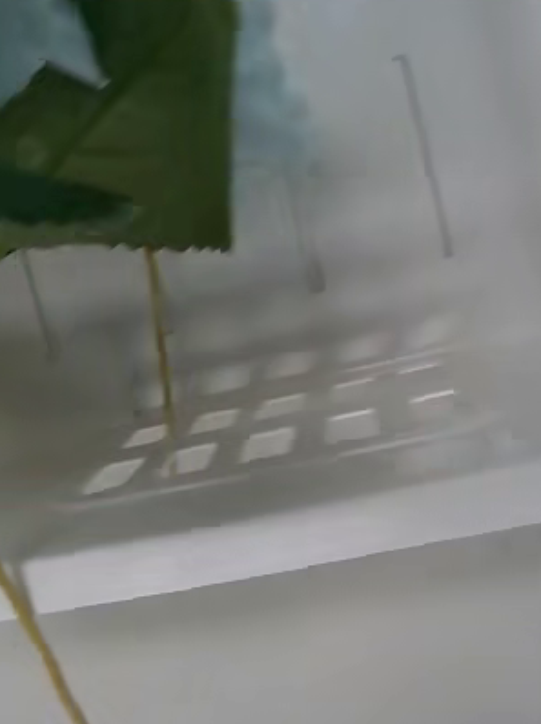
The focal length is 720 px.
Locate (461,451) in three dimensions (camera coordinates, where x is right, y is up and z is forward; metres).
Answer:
(0.045, -0.021, 0.169)

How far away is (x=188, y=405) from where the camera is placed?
0.900ft

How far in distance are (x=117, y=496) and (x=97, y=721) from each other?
0.553 ft

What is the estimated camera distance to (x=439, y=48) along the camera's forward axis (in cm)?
25.1

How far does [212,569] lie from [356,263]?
135 mm

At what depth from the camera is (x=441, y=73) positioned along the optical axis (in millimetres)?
252

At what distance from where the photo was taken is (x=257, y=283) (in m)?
0.270

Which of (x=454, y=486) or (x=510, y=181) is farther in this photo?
(x=510, y=181)

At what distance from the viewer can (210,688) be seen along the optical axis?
0.306 metres

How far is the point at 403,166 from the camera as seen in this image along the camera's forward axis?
258 mm

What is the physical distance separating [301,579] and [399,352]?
10.3 cm

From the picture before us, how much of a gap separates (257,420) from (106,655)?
5.63 inches

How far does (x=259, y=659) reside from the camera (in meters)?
0.301

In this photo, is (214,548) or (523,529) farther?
(523,529)

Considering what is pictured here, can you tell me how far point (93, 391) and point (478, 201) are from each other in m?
0.162

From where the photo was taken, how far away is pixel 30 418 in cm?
28.5

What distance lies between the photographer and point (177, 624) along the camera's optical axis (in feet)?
1.000

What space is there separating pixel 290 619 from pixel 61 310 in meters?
0.157

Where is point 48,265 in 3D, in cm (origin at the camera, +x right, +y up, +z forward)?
(-8.7, 3.8, 27.9)

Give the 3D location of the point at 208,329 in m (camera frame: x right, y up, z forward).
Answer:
(-0.024, 0.013, 0.275)

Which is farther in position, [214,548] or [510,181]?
[510,181]
